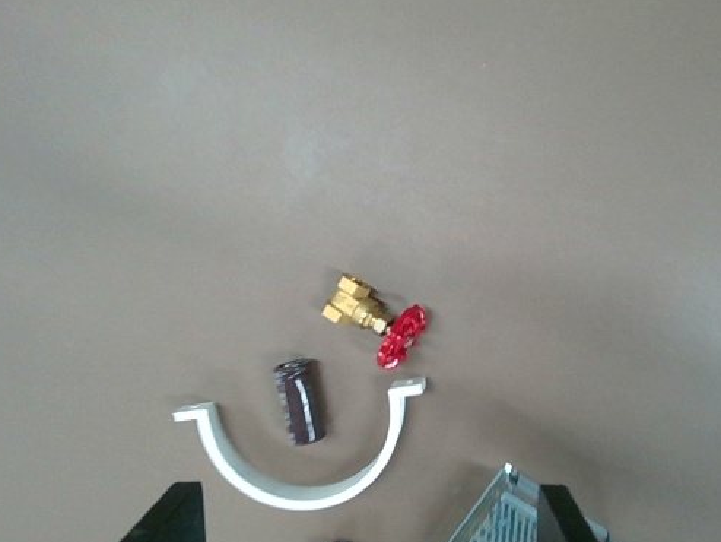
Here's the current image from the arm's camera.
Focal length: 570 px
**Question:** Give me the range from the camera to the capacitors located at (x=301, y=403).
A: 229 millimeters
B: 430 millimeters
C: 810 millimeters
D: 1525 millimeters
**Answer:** B: 430 millimeters

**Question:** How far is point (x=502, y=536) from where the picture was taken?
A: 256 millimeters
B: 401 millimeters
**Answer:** B: 401 millimeters

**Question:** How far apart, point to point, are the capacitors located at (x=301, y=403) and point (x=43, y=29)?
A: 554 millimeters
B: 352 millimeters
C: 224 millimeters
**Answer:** B: 352 millimeters

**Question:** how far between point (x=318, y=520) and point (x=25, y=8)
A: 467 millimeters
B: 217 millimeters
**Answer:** A: 467 millimeters

